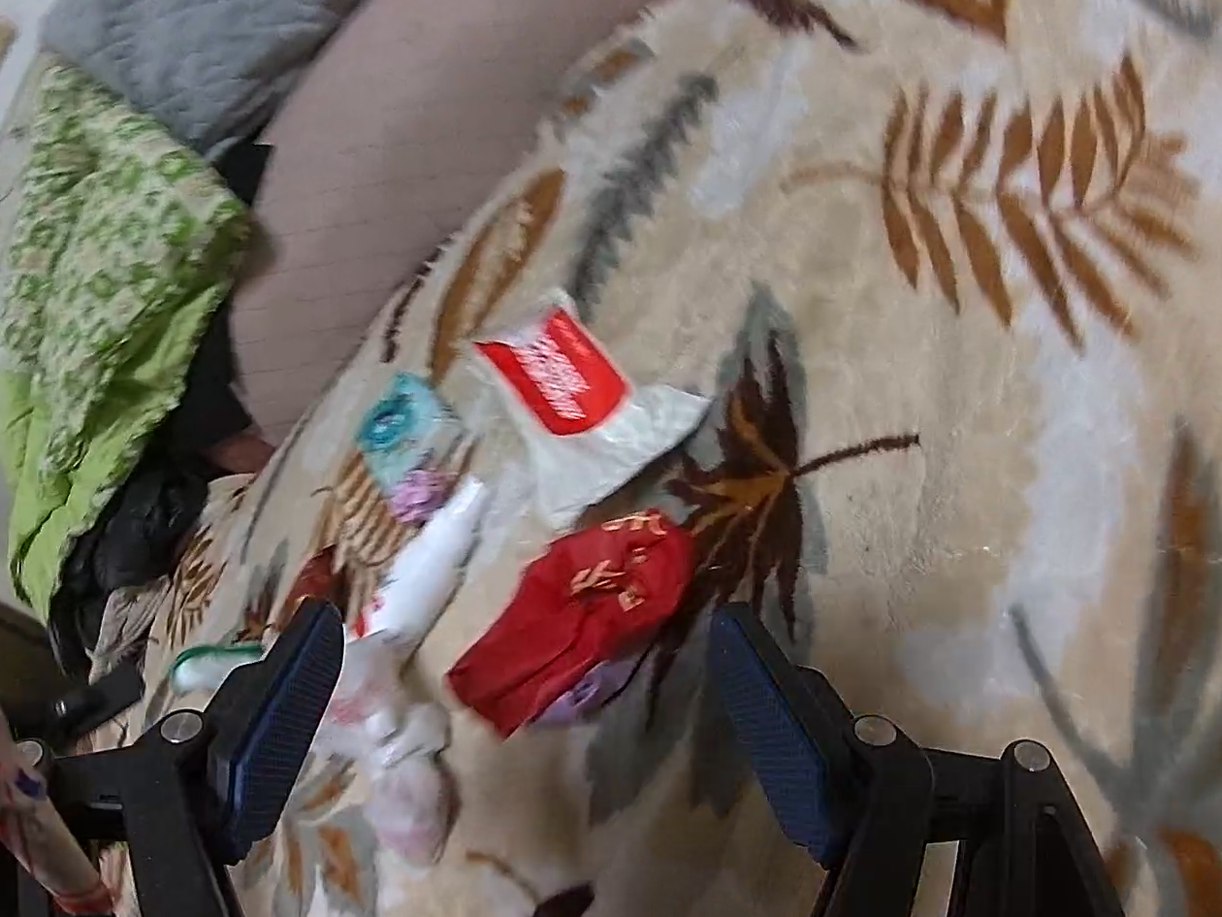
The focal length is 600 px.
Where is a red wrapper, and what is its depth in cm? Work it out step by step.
Position in the image: (582, 622)
Edges: (484, 720), (668, 517)
Apparent size = √((668 − 484)² + (720 − 517)²) = 274 px
True size ≈ 8.2 cm
Depth = focal length × true size ÷ apparent size = 600 × 8.2 ÷ 274 = 18.0 cm
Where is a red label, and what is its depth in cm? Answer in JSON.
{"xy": [582, 398], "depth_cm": 21.7}
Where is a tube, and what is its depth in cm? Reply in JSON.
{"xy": [437, 555], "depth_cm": 25.6}
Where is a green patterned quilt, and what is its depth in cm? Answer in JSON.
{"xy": [97, 280], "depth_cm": 48.7}
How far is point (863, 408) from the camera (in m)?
0.155
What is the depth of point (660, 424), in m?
0.206
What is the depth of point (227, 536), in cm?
57.3
